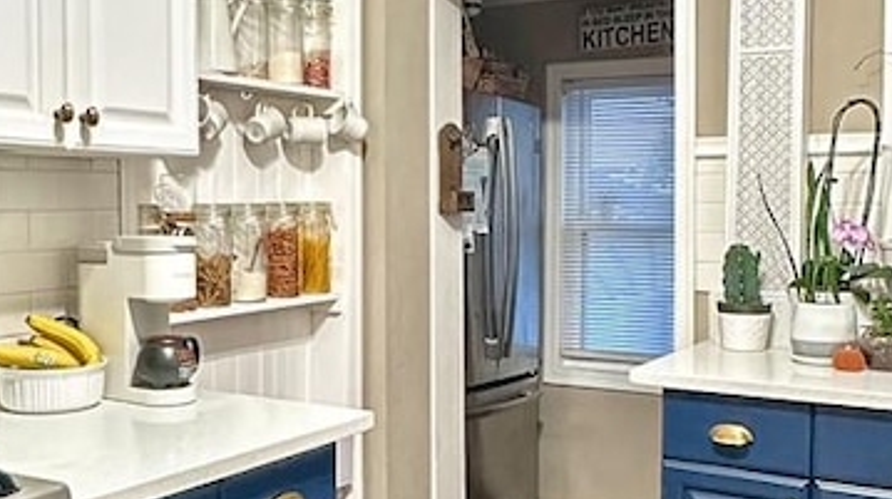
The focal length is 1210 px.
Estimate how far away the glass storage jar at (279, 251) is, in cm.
331.2
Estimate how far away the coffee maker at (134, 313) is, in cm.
241.8
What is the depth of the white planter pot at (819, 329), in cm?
285.9
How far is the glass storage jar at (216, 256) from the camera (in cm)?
307.2
